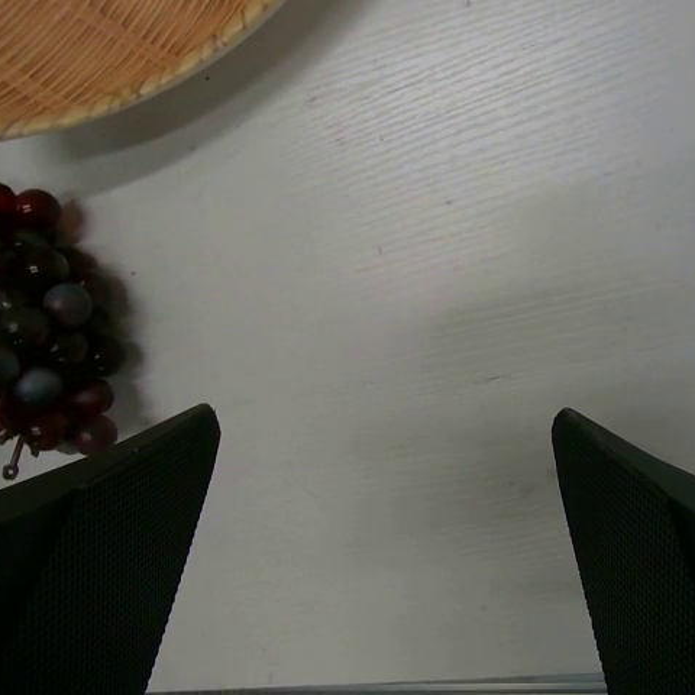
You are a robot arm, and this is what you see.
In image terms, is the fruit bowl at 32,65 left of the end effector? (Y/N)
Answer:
Y.
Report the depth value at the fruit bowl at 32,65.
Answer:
24.9 cm.
